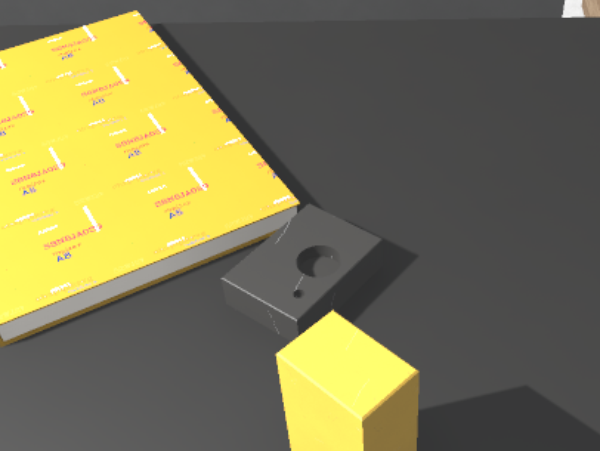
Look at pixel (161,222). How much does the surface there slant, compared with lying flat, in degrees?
0 degrees.
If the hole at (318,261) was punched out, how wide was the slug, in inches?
0.9 inches.
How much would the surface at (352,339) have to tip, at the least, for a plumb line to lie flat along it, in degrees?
90 degrees.
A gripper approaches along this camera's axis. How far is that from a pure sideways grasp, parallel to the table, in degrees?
42 degrees.
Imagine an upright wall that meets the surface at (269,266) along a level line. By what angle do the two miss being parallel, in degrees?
90 degrees.
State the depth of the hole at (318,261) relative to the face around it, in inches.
0.3 inches.
